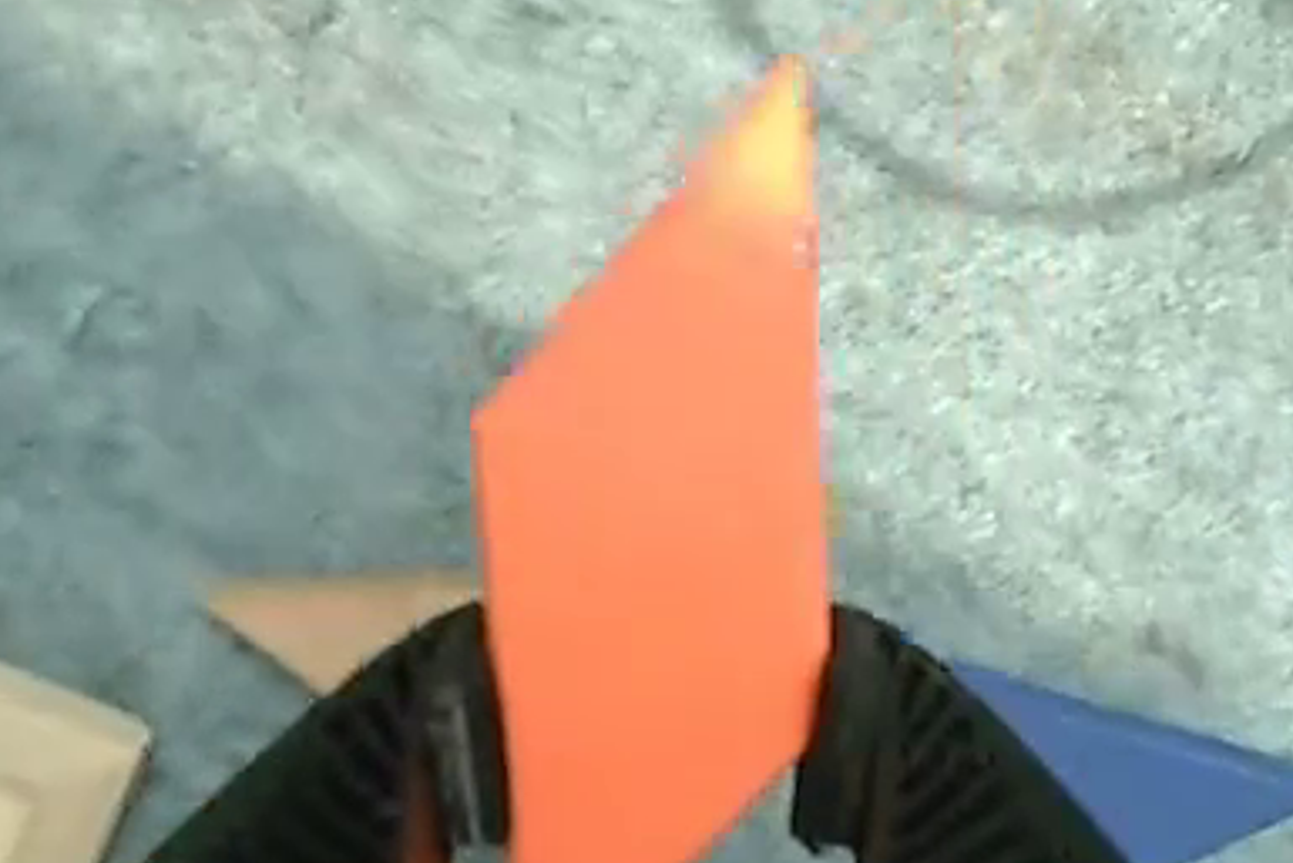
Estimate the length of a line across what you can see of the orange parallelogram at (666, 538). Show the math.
Actual size ≈ 2.7 cm
Opposite edges: (479, 545), (828, 532)
Size in pixels = √((828 - 479)² + (545 - 532)²) = 349 px
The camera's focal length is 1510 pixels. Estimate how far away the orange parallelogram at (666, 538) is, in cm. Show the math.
Depth = focal length · actual size / size in pixels = 1510 · 2.7 / 349 = 11.7 cm
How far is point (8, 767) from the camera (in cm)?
19.2
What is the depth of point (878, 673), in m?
0.12
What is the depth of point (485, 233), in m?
0.18
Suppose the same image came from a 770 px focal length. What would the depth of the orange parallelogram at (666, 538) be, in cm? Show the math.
Depth = focal length · actual size / size in pixels = 770 · 2.7 / 349 = 6.0 cm
